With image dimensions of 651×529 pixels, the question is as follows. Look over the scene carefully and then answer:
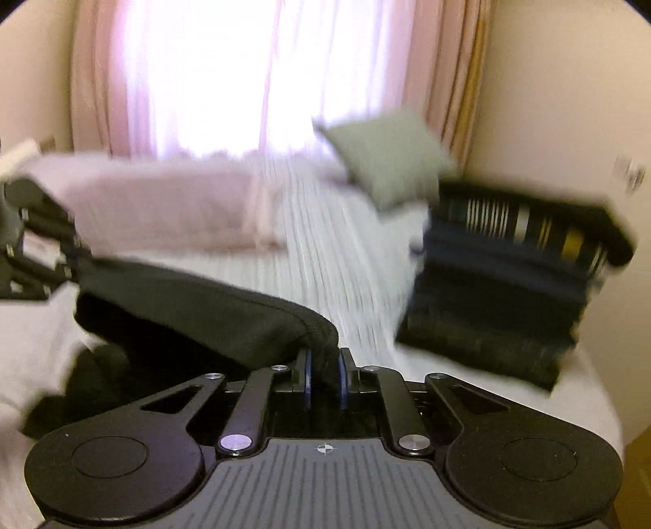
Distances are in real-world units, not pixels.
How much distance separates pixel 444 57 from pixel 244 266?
158.9 centimetres

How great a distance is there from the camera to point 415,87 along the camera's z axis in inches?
53.53

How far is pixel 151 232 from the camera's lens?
671 millimetres

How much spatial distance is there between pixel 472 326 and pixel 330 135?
2.636 ft

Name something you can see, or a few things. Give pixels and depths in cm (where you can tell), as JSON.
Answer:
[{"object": "curtained window", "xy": [244, 81]}, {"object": "pink blanket", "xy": [163, 204], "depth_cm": 71.8}, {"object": "grey-green cushion", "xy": [387, 159], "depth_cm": 95.3}, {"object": "dark garment", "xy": [195, 318]}]

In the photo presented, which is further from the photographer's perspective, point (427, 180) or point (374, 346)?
point (427, 180)

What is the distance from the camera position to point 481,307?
474 millimetres

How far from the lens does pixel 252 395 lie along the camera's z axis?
76 millimetres

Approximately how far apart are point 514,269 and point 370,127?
0.797m

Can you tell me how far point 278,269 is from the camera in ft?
2.274

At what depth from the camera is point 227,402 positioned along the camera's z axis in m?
0.081

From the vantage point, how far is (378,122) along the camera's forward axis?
1.010m

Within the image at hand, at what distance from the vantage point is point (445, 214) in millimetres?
502

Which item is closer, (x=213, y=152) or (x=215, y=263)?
(x=215, y=263)

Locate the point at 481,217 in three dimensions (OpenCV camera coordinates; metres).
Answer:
(0.272, -0.098, 0.452)

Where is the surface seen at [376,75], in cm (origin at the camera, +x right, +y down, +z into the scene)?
(29.9, -106.4, 133.6)

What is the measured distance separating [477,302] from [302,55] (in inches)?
55.85
